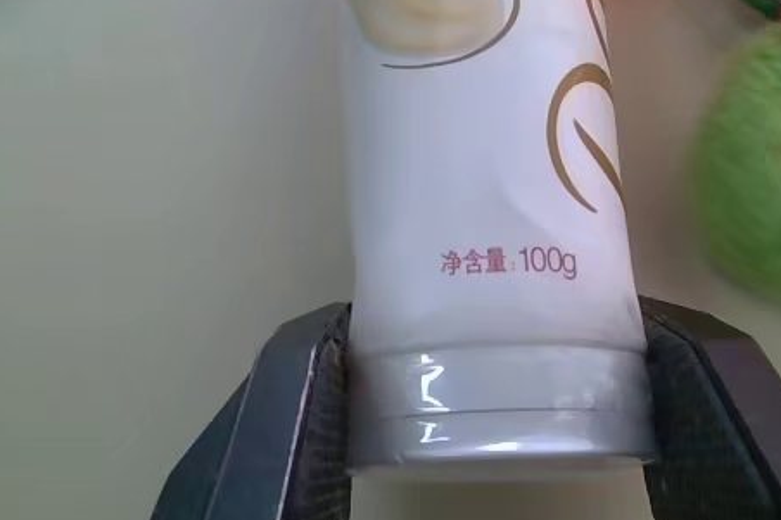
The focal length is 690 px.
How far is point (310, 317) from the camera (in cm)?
9.2
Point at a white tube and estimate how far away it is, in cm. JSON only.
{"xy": [496, 336], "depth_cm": 7.8}
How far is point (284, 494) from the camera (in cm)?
6.1
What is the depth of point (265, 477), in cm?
6.2
